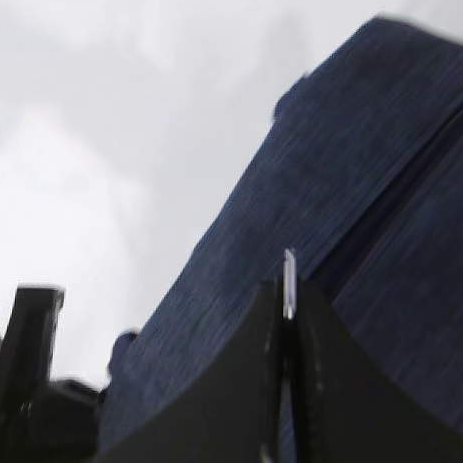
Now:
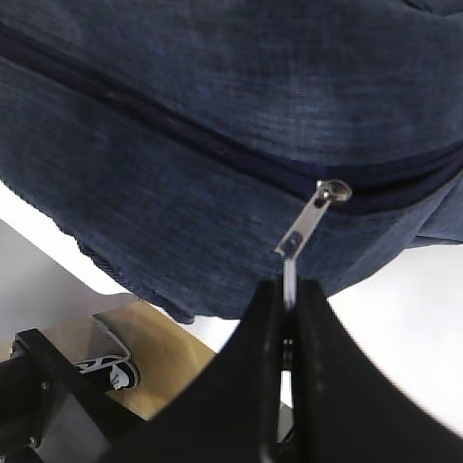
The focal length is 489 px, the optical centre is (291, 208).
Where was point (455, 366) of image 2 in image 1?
out of view
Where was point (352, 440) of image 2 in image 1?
on the gripper
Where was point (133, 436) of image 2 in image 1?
on the gripper
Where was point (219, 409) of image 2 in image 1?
on the gripper
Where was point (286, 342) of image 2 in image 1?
on the gripper
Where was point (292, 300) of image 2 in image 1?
on the gripper
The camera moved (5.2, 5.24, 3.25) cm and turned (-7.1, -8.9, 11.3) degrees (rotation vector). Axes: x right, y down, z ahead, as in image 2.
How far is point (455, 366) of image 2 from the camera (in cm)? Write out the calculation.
In image 1: out of view, so can't triangulate
Depth by eye ≈ 30.2 cm
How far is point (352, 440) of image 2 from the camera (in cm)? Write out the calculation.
In image 1: it moves with the camera, so can't triangulate
Depth by eye ≈ 6.0 cm
